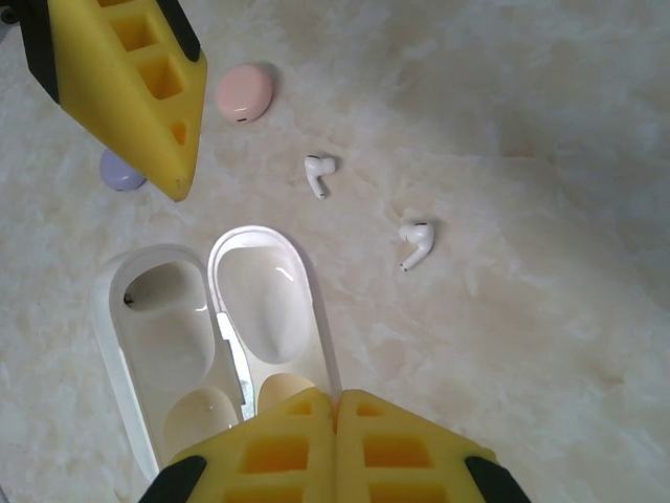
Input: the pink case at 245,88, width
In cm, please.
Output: 4.8 centimetres.
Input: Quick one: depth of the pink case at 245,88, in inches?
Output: 12.9 inches.
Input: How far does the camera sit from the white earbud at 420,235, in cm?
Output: 25.5 centimetres.
